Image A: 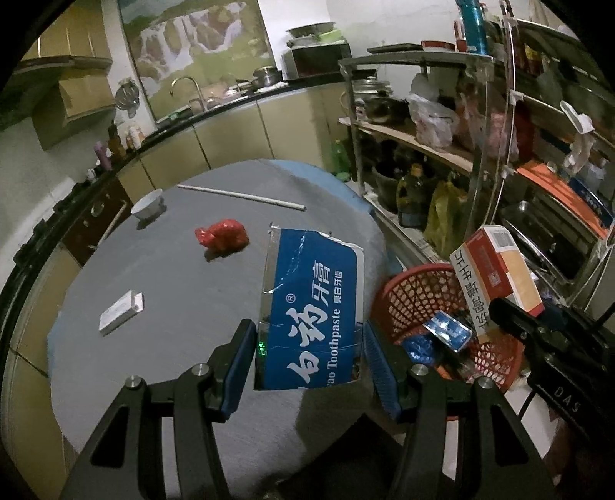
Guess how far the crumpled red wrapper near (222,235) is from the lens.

35.8 cm, roughly.

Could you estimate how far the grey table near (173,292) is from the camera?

Around 34.2 cm.

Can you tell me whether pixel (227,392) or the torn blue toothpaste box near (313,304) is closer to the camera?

Pixel (227,392) is closer to the camera.

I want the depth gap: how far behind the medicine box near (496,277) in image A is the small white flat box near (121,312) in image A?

18.7 cm.

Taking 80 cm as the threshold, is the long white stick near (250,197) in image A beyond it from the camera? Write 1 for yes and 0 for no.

0

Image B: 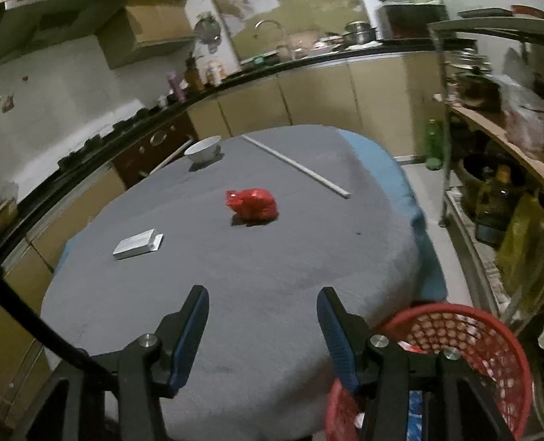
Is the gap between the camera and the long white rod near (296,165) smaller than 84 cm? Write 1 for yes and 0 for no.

1

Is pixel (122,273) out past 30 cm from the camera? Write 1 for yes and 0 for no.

1

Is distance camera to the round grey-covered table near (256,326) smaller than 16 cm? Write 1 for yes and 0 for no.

0

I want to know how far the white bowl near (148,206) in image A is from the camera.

It's about 52.3 cm away.

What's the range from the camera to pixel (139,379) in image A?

It's roughly 6.2 cm from the lens.

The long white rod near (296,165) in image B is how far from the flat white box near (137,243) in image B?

roughly 35.4 cm

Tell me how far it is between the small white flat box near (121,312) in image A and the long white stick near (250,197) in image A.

Roughly 35.3 cm in a straight line.

